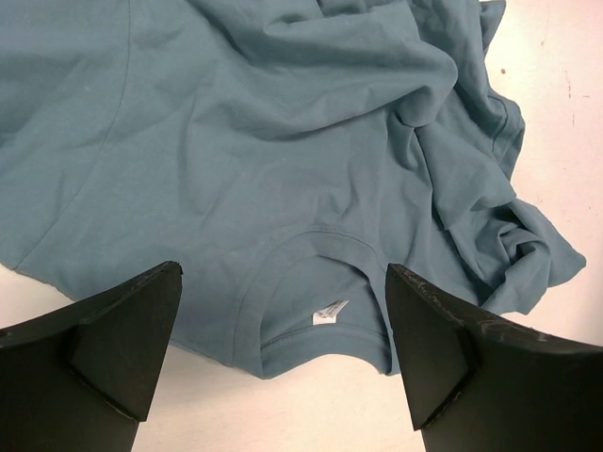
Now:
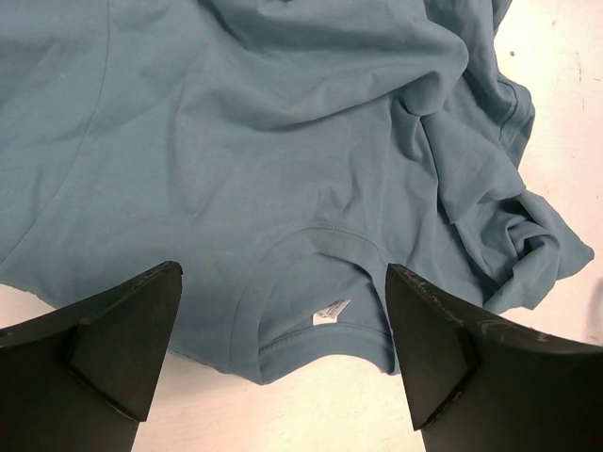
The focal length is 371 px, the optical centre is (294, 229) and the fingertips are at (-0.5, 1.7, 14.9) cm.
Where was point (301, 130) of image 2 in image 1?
[303, 139]
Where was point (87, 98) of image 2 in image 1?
[107, 108]
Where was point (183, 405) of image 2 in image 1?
[187, 399]
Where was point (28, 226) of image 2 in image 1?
[51, 223]
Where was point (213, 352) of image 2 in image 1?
[218, 346]
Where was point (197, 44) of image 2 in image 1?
[208, 61]
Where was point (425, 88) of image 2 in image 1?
[418, 102]
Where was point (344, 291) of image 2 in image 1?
[343, 292]
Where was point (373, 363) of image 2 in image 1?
[371, 363]
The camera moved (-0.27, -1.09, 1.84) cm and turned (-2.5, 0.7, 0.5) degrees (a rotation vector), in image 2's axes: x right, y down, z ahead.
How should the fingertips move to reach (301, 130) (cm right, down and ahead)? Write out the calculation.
In image 1: (303, 139)
Lens distortion: small
Corrected for the turn = (303, 139) rotated by (2.5, -0.7, -0.5) degrees = (298, 122)
Disparity in y = 122 − 130 = -8 px, too small to triangulate
Estimated depth ≈ 28.9 cm
Right of the camera = (x − centre x) × depth ÷ focal length = (301 − 294) × 28.9 ÷ 371 = 0.5 cm
Down from the camera = (y − centre y) × depth ÷ focal length = (130 − 229) × 28.9 ÷ 371 = -7.7 cm
From the fingertips = (right, down, depth) − fingertips = (0.5, -7.7, 28.9) − (-0.5, 1.7, 14.9) = (1.0, -9.4, 14.0) cm
Would the fingertips close on that exact spot? no
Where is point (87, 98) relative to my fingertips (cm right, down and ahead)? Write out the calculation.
In image 1: (107, 108)
Lens distortion: small, but the shift is too small to rely on once the turn is undone
Estimated depth ≈ 23.4 cm
Right of the camera ≈ -13.2 cm
Down from the camera ≈ -8.4 cm
From the fingertips = (right, down, depth) − fingertips = (-13.2, -8.4, 23.4) − (-0.5, 1.7, 14.9) = (-12.7, -10.1, 8.5) cm
Would the fingertips close on that exact spot? no
